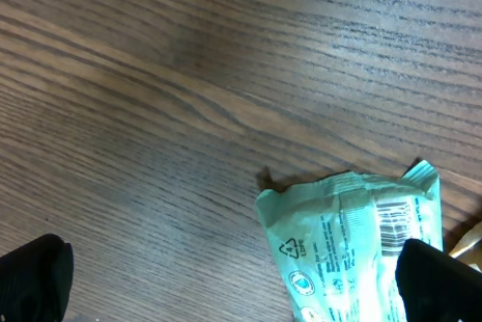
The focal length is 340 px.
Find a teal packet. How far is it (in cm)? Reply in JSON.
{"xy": [341, 221], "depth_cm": 14.6}
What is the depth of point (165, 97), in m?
0.161
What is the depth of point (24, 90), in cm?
16.9
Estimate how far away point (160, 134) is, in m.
0.167
